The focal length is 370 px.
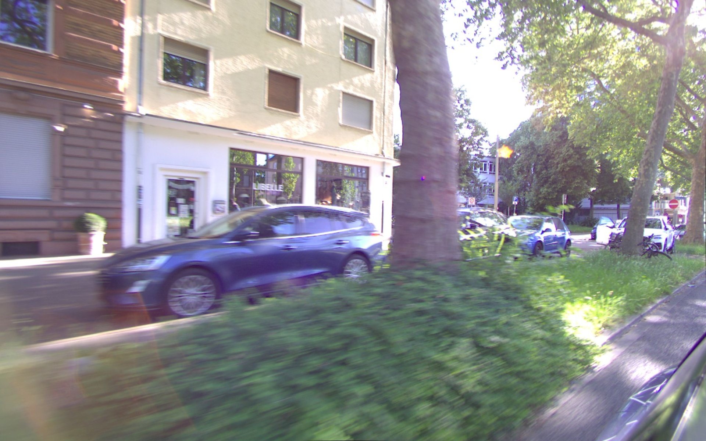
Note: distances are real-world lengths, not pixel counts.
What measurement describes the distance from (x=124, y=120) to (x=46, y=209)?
320 centimetres

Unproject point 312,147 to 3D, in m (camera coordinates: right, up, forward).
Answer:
(-1.50, 2.78, 15.40)

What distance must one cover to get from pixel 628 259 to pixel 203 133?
13310mm

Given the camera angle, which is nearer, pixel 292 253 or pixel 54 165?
pixel 292 253

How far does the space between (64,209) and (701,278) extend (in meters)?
17.2

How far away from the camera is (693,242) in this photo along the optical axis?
733 inches

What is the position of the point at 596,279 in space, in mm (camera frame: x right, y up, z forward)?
(5000, -1213, 7334)

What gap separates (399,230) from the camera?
13.7 feet

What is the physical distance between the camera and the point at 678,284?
8021mm

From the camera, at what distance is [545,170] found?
3930 cm

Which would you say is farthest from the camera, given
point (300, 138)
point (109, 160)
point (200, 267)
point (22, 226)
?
point (300, 138)

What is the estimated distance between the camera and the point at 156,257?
4328 mm

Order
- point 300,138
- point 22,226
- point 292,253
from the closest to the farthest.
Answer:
point 292,253 < point 22,226 < point 300,138

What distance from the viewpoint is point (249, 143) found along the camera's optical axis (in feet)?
45.1

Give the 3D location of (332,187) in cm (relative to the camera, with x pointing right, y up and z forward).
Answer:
(-73, 129, 1678)

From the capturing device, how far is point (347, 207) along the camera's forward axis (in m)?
6.54

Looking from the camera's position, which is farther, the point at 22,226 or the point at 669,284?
the point at 22,226

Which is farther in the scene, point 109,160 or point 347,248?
point 109,160

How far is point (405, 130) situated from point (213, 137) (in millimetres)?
10349

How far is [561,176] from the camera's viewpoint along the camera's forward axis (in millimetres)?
38849

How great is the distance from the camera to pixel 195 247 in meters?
4.57

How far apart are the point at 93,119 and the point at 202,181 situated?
11.6ft

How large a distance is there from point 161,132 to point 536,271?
11.4 meters
